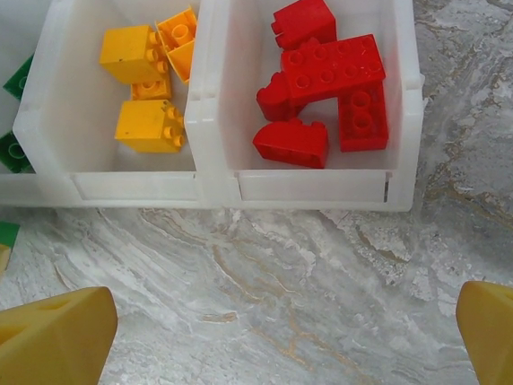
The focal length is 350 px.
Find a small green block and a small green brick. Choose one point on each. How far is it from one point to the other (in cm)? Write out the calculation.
Small green block: at (13, 86), depth: about 31.3 cm
Small green brick: at (5, 230), depth: about 28.9 cm
Gap in the image plane: about 12.6 cm
Depth gap = 31.3 - 28.9 = 2.4 cm
Distance = sqrt(gap in the image plane^2 + depth gap^2) = sqrt(12.6^2 + 2.4^2) = 12.8 cm
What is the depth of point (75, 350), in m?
0.078
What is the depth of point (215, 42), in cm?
21.3
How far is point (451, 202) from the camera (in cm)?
23.5
